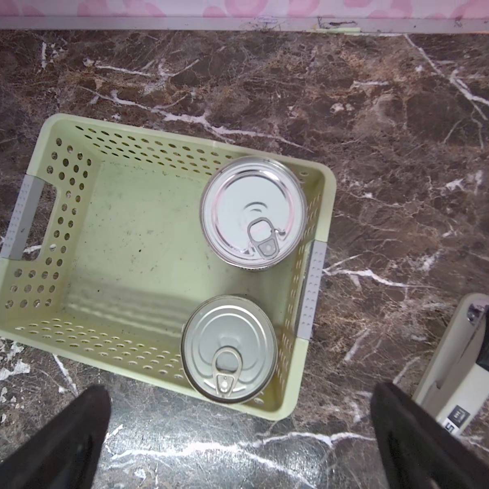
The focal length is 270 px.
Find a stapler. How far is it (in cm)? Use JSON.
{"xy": [471, 368], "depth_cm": 24.8}
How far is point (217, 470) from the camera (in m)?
0.299
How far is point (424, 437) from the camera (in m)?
0.068
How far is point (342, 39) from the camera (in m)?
0.354
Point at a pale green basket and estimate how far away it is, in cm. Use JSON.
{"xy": [136, 236], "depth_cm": 34.1}
